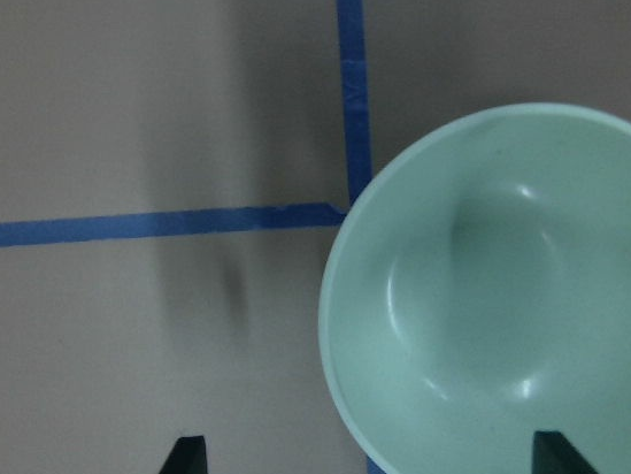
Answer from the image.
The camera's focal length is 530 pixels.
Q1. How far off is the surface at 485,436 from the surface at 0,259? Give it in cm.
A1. approximately 20.6 cm

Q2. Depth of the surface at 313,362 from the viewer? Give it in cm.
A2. approximately 22.5 cm

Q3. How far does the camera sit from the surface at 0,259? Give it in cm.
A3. approximately 21.9 cm

